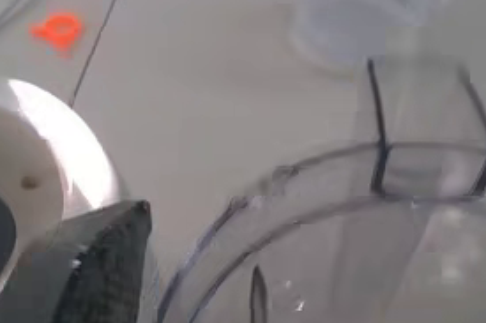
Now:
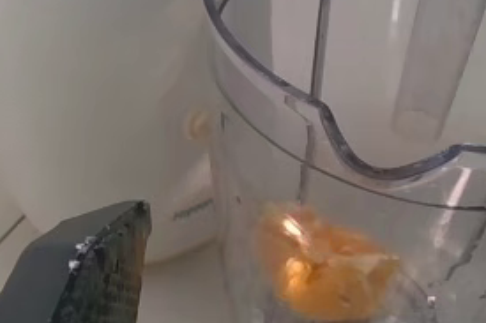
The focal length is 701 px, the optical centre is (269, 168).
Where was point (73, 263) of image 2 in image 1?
on the gripper
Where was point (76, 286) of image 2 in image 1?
on the gripper
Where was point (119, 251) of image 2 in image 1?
on the gripper
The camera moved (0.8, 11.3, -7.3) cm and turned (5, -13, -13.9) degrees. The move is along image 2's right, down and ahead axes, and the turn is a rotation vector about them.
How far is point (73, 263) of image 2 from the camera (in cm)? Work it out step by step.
Same point in image 1: it moves with the camera, so can't triangulate
Estimated depth ≈ 7.4 cm
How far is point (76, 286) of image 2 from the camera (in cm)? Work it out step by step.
Same point in image 1: it moves with the camera, so can't triangulate
Estimated depth ≈ 7.1 cm
